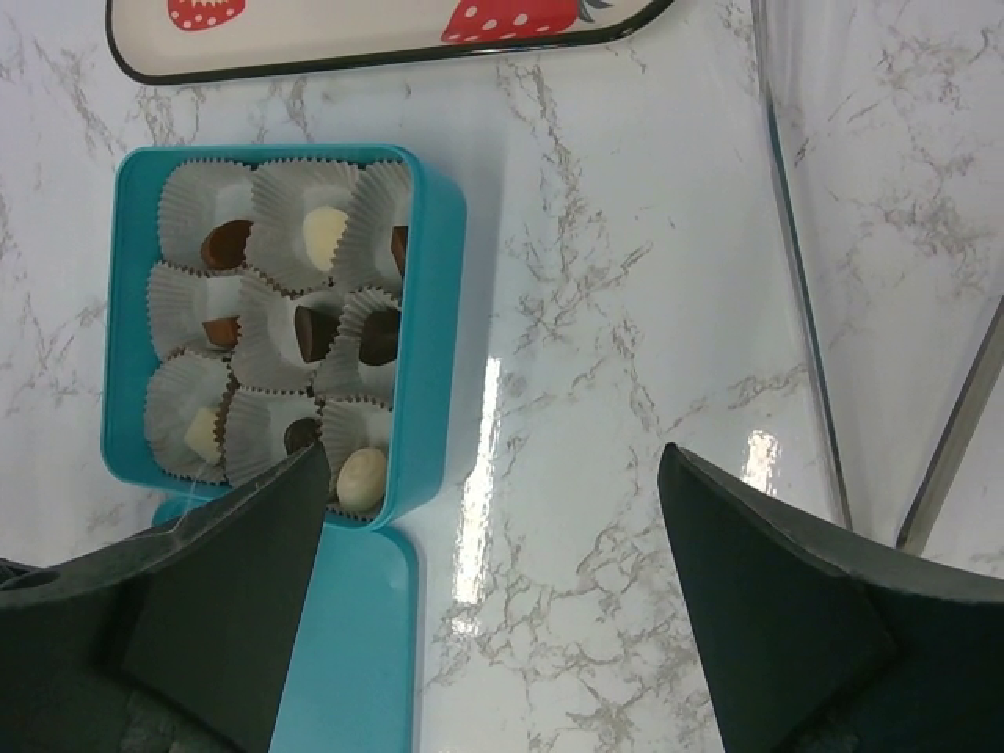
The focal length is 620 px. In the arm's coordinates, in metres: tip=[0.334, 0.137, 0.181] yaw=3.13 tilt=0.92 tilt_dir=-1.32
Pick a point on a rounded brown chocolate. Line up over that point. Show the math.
Rounded brown chocolate: at (225, 243)
Where the gripper would land: (601, 421)
Error right in the image ≈ -0.208 m
Error up in the image ≈ 0.100 m
Image right, in the arm's axes = (cos(yaw), sin(yaw)) = (cos(3.13), sin(3.13)) = (-1.000, 0.012)
Image up, in the arm's axes = (-sin(yaw), cos(yaw)) = (-0.012, -1.000)
Move = error right × image right + error up × image up = -0.208 × (-1.000, 0.012) + 0.100 × (-0.012, -1.000) = (0.207, -0.102) m
New position = tip + move = (0.334, 0.137) + (0.207, -0.102) = (0.541, 0.035) m
Distance to move = √(0.207² + (-0.102)²) = 0.231 m
Lined up already (within 0.02 m)? 0.231 ≥ 0.02, so no
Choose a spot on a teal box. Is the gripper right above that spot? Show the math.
Teal box: at (436, 228)
Where the gripper would land: (601, 421)
Error right in the image ≈ -0.072 m
Error up in the image ≈ 0.094 m
Image right, in the arm's axes = (cos(yaw), sin(yaw)) = (cos(3.13), sin(3.13)) = (-1.000, 0.012)
Image up, in the arm's axes = (-sin(yaw), cos(yaw)) = (-0.012, -1.000)
Move = error right × image right + error up × image up = -0.072 × (-1.000, 0.012) + 0.094 × (-0.012, -1.000) = (0.071, -0.095) m
New position = tip + move = (0.334, 0.137) + (0.071, -0.095) = (0.405, 0.042) m
Distance to move = √(0.071² + (-0.095)²) = 0.119 m
Lined up (within 0.02 m)? 0.119 ≥ 0.02, so no
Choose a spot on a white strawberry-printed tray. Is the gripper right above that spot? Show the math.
White strawberry-printed tray: at (165, 40)
Where the gripper would land: (601, 421)
Error right in the image ≈ -0.270 m
Error up in the image ≈ 0.239 m
Image right, in the arm's axes = (cos(yaw), sin(yaw)) = (cos(3.13), sin(3.13)) = (-1.000, 0.012)
Image up, in the arm's axes = (-sin(yaw), cos(yaw)) = (-0.012, -1.000)
Move = error right × image right + error up × image up = -0.270 × (-1.000, 0.012) + 0.239 × (-0.012, -1.000) = (0.267, -0.242) m
New position = tip + move = (0.334, 0.137) + (0.267, -0.242) = (0.601, -0.105) m
Distance to move = √(0.267² + (-0.242)²) = 0.360 m
Lined up (within 0.02 m)? 0.360 ≥ 0.02, so no
